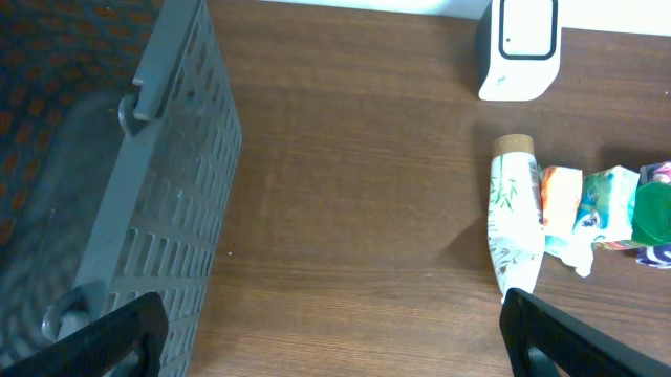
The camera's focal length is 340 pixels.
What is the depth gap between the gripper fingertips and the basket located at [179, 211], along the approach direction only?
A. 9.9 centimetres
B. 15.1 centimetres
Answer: B. 15.1 centimetres
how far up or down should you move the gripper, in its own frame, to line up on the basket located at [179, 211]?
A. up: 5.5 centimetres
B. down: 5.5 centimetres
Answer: B. down: 5.5 centimetres
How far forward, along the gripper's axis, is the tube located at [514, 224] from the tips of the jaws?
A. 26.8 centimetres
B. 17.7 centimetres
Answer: A. 26.8 centimetres
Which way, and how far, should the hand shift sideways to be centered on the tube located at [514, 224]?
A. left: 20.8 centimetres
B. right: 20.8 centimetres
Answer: B. right: 20.8 centimetres
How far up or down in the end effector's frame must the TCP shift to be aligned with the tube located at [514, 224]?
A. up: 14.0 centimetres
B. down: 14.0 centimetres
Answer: B. down: 14.0 centimetres
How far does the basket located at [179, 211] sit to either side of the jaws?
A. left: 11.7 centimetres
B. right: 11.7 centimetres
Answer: A. left: 11.7 centimetres
